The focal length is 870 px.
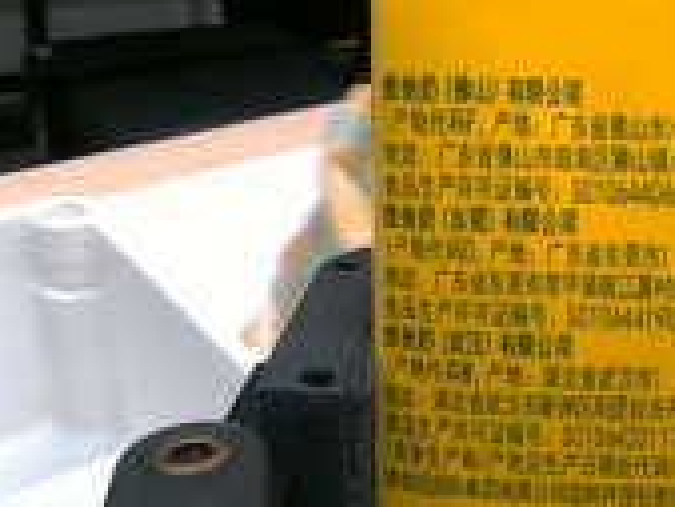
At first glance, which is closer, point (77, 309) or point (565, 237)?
point (565, 237)

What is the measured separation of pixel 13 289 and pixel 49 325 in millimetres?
15

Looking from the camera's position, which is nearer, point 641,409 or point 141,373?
point 641,409

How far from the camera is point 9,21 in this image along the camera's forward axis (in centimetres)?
166.7

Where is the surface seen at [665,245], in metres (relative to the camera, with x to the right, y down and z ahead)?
(0.030, -0.001, 0.075)

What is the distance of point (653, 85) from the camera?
0.242 ft

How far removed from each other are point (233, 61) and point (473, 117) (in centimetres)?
124.4

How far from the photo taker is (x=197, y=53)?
51.33 inches

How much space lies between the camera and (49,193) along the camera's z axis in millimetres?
503

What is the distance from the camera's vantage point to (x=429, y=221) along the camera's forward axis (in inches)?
3.15

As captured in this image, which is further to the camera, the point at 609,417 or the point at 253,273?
the point at 253,273

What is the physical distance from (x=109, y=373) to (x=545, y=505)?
239mm

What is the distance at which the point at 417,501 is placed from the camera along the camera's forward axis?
8.3 cm

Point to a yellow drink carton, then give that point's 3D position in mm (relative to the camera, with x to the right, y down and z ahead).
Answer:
[629, 237], at (26, -2, 76)

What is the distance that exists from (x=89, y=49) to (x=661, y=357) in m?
1.300

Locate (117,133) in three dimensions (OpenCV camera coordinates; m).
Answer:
(-0.248, -0.138, 1.102)

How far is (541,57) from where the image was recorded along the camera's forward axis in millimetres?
76

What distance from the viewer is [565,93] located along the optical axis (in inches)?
2.97
